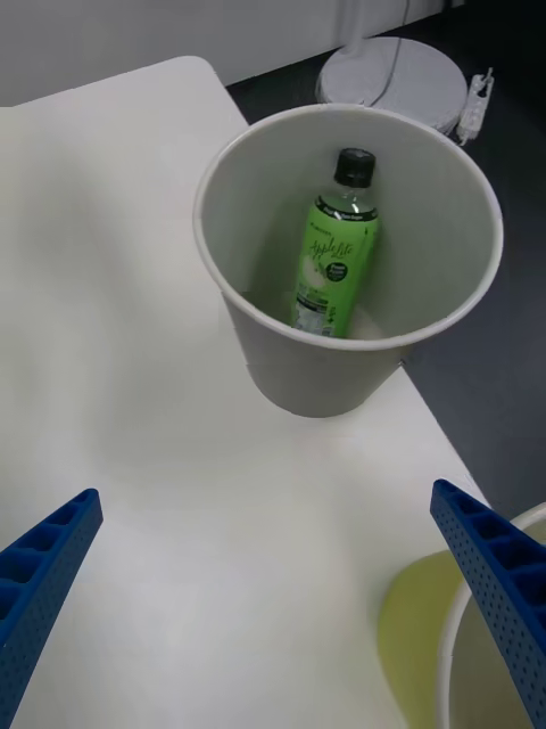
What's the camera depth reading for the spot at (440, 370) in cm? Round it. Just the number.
126
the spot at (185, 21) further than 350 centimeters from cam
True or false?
false
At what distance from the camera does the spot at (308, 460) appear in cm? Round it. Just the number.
47
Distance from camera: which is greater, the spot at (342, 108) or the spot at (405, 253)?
spot at (405, 253)
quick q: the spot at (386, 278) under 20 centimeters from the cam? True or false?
false
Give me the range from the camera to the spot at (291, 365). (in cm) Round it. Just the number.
32
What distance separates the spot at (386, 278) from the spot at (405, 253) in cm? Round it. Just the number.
5
